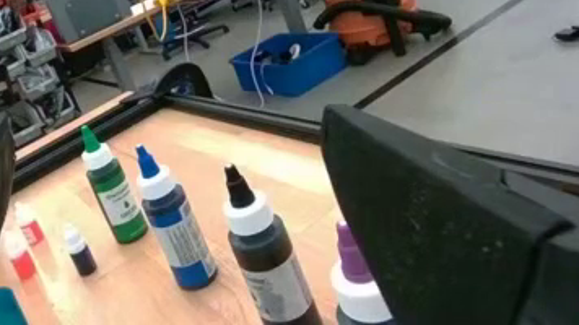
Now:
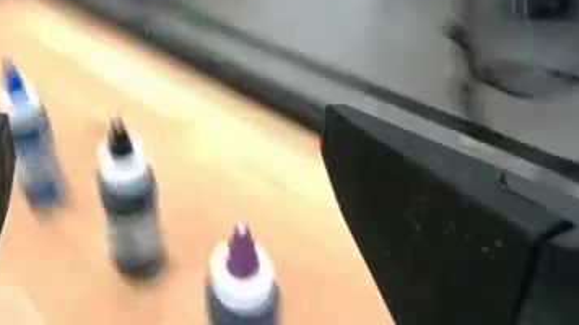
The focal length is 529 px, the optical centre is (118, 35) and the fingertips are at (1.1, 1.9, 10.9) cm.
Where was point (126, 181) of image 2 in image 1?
[249, 231]
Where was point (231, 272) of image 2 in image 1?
[347, 275]
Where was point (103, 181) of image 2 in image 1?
[232, 240]
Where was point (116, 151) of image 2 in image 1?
[237, 201]
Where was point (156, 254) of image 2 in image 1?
[305, 314]
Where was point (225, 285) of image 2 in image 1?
[345, 291]
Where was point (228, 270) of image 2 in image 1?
[344, 275]
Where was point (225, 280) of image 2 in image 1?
[344, 287]
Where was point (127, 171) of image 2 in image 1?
[249, 220]
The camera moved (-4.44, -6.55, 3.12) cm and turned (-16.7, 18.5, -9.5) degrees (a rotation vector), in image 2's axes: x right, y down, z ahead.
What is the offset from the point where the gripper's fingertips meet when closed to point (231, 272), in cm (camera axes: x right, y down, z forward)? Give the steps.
Same point in image 1: (347, 275)
Lens distortion: small
Without the rotation = (347, 275) rotated by (16.7, -18.5, 9.5) degrees = (129, 112)
Shift in y = 112 - 272 = -160 px
Pixels from centre = 112 - 35 = 77 px
Depth = (focal length × move down - pixels from centre × move ahead) / shift = (529 × (-6.55) - 77 × 3.12) / (-160) = (-3464.95 - 240.24) / (-160) = -3705.19 / (-160) = 23.2 cm
Right of the camera = (x - centre x) × depth / focal length = (231 - 118) × 23.2 / 529 = 5.0 cm
Down from the camera = (y - centre y) × depth / focal length = (272 - 35) × 23.2 / 529 = 10.4 cm
From the fingertips = (right, down, depth) - fingertips = (5.0, 10.4, 23.2) - (1.1, 1.9, 10.9) = (3.9, 8.5, 12.3) cm
If I closed now, would that point be between the fingertips? no
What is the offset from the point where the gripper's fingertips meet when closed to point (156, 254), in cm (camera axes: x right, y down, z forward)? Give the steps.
Same point in image 1: (305, 314)
Lens distortion: small
Without the rotation = (305, 314) rotated by (16.7, -18.5, 9.5) degrees = (88, 140)
Shift in y = 140 - 254 = -114 px
Pixels from centre = 140 - 35 = 105 px
Depth = (focal length × move down - pixels from centre × move ahead) / shift = (529 × (-6.55) - 105 × 3.12) / (-114) = (-3464.95 - 327.6) / (-114) = -3792.55 / (-114) = 33.3 cm
Right of the camera = (x - centre x) × depth / focal length = (156 - 118) × 33.3 / 529 = 2.4 cm
Down from the camera = (y - centre y) × depth / focal length = (254 - 35) × 33.3 / 529 = 13.8 cm
From the fingertips = (right, down, depth) - fingertips = (2.4, 13.8, 33.3) - (1.1, 1.9, 10.9) = (1.3, 11.9, 22.4) cm
If I closed now, would that point be between the fingertips? no
